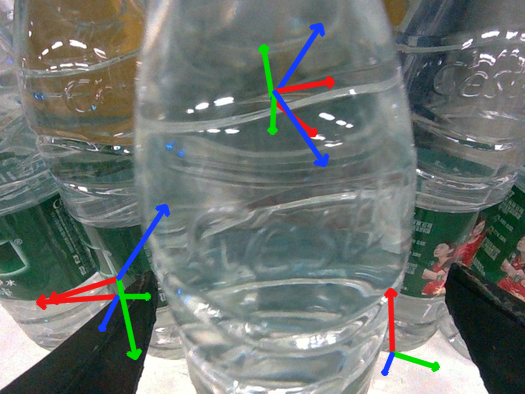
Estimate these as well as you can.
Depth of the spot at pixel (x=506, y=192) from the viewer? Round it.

14 centimeters.

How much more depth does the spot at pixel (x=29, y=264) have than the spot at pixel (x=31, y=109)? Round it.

4 centimeters.

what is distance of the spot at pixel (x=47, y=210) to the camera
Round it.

15 centimeters.

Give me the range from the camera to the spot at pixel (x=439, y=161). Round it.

13 centimeters.

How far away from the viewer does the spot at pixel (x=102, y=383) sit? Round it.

7 centimeters.

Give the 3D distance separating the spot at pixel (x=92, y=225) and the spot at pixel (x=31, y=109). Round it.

5 centimeters.

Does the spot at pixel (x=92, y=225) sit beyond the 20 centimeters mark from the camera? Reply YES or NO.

NO.

